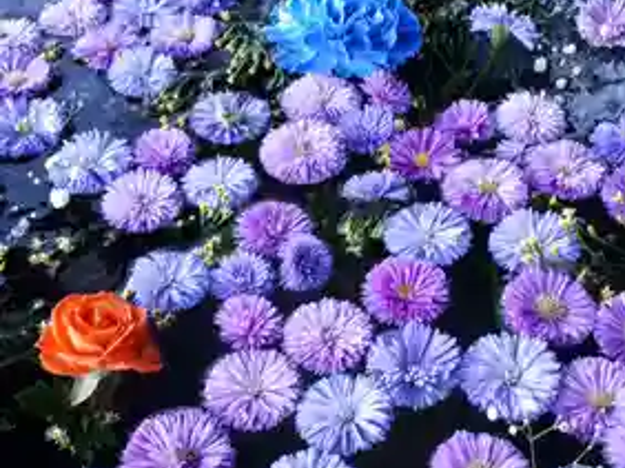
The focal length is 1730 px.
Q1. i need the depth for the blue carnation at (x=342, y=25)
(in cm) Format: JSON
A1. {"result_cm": 67.2}

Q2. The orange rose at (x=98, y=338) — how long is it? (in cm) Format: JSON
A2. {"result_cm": 3.5}

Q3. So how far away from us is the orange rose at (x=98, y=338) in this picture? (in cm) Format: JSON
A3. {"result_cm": 54.6}

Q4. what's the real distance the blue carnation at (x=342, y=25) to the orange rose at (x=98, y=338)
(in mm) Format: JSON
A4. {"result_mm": 189}

